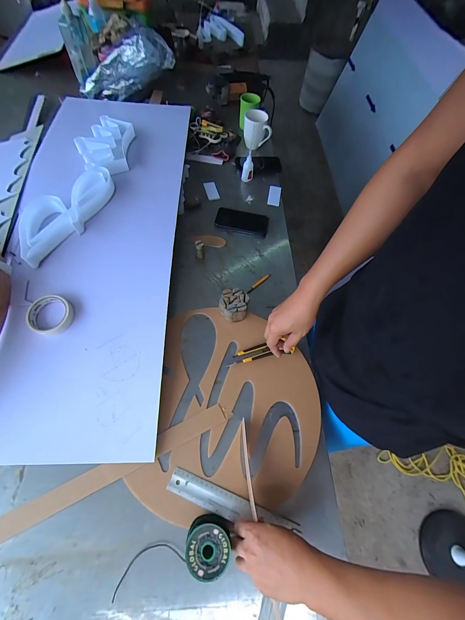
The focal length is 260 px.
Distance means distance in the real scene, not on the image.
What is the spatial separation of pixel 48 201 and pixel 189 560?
83.2 cm

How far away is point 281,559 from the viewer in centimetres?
37.3

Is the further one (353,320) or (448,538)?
(448,538)

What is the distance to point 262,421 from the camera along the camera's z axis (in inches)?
22.43

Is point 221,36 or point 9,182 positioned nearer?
point 9,182

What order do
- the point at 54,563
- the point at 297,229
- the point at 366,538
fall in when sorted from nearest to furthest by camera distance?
the point at 54,563 < the point at 366,538 < the point at 297,229

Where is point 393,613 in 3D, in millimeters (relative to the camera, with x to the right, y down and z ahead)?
(163, 308, 268)

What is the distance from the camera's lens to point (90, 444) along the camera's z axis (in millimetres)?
517

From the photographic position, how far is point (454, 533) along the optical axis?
109.4 cm

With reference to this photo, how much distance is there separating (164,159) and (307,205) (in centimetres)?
131.5

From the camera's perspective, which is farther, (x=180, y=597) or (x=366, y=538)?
(x=366, y=538)

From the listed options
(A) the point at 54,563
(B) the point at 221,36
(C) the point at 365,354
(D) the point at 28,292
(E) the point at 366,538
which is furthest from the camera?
(B) the point at 221,36

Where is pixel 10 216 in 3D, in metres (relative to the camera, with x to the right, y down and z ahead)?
(-0.598, -0.251, 0.712)

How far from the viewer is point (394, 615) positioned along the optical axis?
0.872 ft

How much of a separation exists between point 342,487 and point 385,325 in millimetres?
1156

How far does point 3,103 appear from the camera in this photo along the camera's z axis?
1082 millimetres

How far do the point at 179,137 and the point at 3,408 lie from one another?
3.079 ft

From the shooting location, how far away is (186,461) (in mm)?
521

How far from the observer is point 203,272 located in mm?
741

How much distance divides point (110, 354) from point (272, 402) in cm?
37.1

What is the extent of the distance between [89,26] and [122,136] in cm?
61.7

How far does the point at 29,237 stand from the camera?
0.643m

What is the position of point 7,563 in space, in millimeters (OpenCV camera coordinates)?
(-375, 422, 441)
